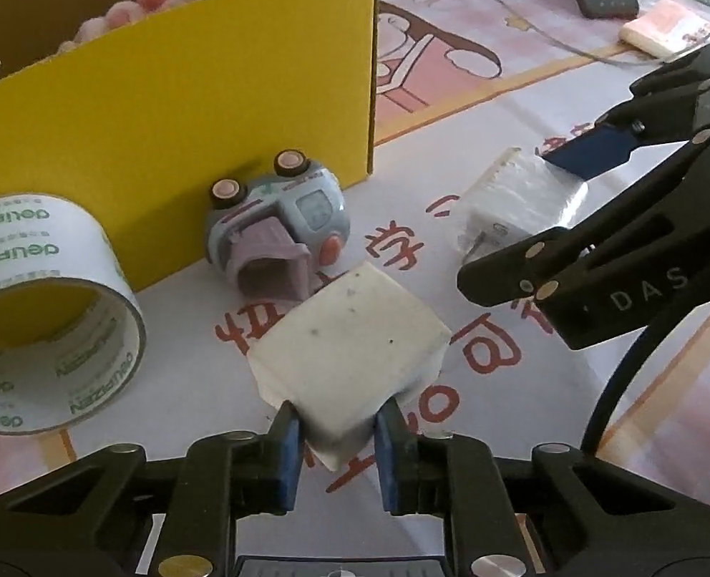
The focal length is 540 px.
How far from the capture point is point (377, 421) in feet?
0.422

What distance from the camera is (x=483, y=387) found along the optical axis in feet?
0.658

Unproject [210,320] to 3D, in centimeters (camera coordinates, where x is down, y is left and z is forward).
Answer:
(1.3, 6.0, 21.8)

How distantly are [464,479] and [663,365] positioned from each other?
16.8 cm

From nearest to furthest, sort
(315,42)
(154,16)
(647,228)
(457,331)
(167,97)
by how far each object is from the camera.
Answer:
(647,228) → (154,16) → (167,97) → (315,42) → (457,331)

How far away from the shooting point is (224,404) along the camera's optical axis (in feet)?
0.639

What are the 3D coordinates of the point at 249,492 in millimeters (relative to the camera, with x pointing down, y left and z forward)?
(39, 20, 95)

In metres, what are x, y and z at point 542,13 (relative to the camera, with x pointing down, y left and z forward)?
(-0.246, -0.170, 0.415)

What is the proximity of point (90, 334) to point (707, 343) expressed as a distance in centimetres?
27.6

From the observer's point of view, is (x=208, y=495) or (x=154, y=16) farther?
(x=154, y=16)

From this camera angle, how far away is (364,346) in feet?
0.500

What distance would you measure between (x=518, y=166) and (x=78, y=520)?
8.11 inches

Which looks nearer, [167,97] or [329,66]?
[167,97]

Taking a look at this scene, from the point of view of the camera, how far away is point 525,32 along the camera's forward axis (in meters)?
0.386

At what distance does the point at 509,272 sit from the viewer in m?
0.171

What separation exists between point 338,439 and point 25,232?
114 mm

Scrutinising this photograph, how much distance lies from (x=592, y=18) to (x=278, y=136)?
0.378 m

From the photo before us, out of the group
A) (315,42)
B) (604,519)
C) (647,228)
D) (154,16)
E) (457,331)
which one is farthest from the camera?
(457,331)

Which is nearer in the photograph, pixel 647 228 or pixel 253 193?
pixel 647 228

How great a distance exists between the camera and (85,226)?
0.168m

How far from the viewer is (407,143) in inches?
11.37

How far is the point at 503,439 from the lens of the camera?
7.37 inches

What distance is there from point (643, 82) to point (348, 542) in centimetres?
21.0
